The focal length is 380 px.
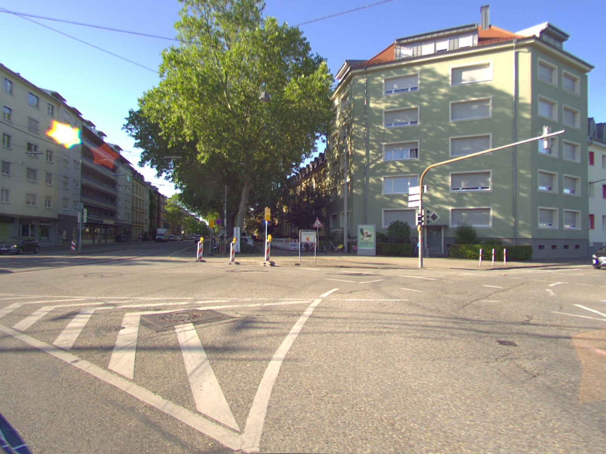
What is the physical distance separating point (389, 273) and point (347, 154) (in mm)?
21404

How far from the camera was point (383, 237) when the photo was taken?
31543mm

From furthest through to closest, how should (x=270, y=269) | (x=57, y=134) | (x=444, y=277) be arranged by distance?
1. (x=57, y=134)
2. (x=270, y=269)
3. (x=444, y=277)

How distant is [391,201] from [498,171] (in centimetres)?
852

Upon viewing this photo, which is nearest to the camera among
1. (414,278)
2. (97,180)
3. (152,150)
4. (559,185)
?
(414,278)

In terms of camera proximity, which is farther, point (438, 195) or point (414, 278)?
point (438, 195)

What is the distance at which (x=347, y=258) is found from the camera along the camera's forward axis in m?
20.2

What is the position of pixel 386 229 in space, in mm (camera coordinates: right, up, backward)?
(7418, -176, -33774)

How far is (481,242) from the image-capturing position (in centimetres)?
2770

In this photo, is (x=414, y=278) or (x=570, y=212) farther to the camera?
(x=570, y=212)

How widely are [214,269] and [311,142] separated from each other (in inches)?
765

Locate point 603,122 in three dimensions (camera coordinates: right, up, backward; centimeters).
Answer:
(3128, 1057, -4054)

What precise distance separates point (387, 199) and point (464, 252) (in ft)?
27.1

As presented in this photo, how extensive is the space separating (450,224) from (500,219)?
3.60 metres

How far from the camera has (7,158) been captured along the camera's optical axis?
122 feet

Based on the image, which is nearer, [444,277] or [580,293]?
[580,293]

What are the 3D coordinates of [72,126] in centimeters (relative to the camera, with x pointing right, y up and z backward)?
(-3097, 1316, -4968)

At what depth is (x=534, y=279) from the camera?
11688 millimetres

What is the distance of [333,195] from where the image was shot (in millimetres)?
42987

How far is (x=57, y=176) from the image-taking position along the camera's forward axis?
4542cm

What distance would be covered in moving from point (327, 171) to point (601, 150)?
27.0 meters

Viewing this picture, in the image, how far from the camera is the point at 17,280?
8.21m

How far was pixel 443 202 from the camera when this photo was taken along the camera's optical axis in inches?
1264
